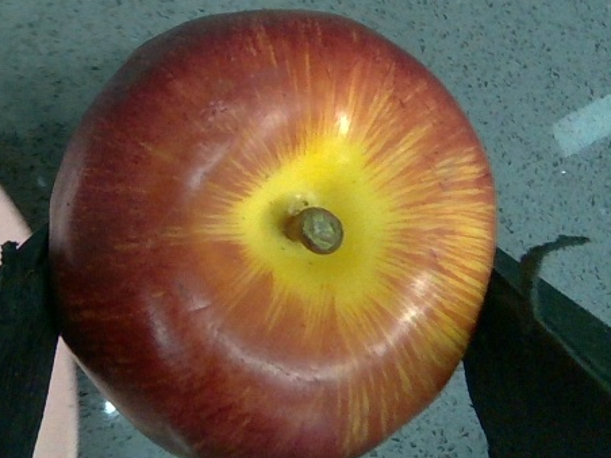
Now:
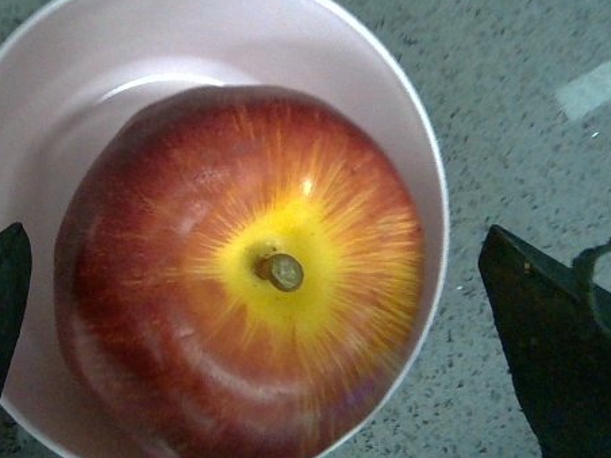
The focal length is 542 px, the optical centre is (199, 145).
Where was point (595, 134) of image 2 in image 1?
[563, 172]
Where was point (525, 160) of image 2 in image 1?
[504, 192]
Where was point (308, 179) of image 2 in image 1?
moved
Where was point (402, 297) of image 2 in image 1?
moved
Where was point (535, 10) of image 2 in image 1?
[514, 66]
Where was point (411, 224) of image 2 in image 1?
moved
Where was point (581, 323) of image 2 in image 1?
on the gripper
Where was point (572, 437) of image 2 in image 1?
on the gripper
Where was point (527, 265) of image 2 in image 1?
on the gripper
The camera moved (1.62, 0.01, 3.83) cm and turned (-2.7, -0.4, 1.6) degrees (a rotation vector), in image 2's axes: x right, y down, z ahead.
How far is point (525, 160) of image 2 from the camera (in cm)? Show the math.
In image 1: (504, 192)
Lens distortion: small
With the camera's turn undone = (504, 192) rotated by (2.7, 0.4, -1.6) degrees = (509, 158)
Shift in x = 509 - 525 = -16 px
Pixels from centre = 509 - 199 = 310 px
Depth = (focal length · move right - pixels from centre · move ahead) / shift = (542 · 1.62 - 310 · 3.83) / (-16) = (878.04 - 1187.3) / (-16) = -309.26 / (-16) = 19.3 cm
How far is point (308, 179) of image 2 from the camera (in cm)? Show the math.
In image 1: it moved, so can't triangulate
Estimated depth ≈ 9.6 cm
